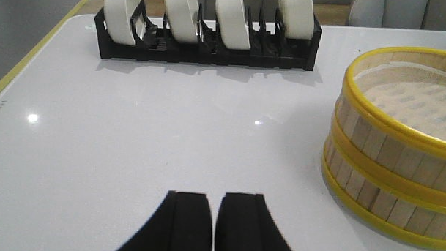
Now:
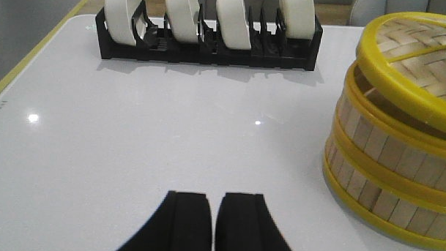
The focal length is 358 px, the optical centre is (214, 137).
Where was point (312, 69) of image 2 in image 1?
[311, 69]
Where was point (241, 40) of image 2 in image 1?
[240, 40]
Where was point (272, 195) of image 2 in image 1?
[272, 195]
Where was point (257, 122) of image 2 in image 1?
[256, 122]
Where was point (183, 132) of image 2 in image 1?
[182, 132]
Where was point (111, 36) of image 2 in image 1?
[111, 36]
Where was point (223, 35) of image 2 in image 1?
[222, 35]
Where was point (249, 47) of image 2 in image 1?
[248, 48]
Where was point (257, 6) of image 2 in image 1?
[256, 7]
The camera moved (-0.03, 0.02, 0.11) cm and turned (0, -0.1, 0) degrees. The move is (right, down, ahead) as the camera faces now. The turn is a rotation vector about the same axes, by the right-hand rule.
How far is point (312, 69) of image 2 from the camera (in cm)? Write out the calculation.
In image 1: (311, 69)
Lens distortion: small
With the camera's turn undone = (311, 69) rotated by (0, 0.1, 0) degrees = (312, 69)
Shift in x = 312 - 312 = 0 px, too small to triangulate
Estimated depth ~ 67.0 cm
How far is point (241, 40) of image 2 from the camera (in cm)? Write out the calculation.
In image 1: (240, 40)
Lens distortion: small
With the camera's turn undone = (240, 40) rotated by (0, 0.1, 0) degrees = (241, 40)
Shift in x = 241 - 241 = 0 px, too small to triangulate
Estimated depth ~ 64.9 cm
